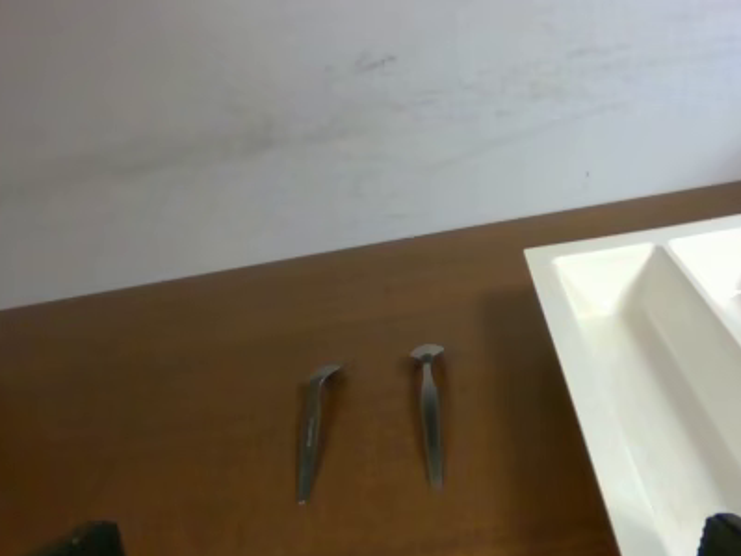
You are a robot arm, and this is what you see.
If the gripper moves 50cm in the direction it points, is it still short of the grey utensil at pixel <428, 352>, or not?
No.
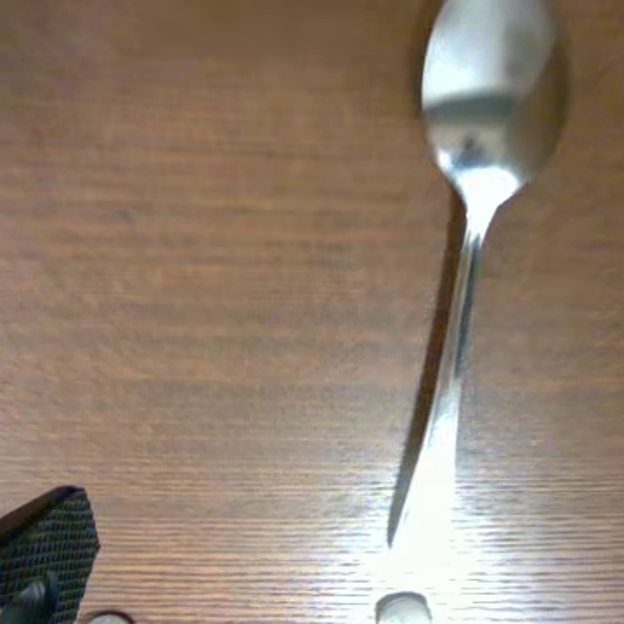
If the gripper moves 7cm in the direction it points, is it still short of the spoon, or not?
Yes.
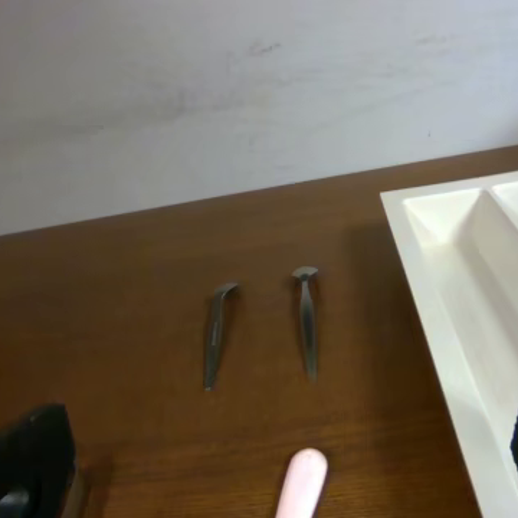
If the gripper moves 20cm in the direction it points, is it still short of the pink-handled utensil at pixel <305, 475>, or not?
No.
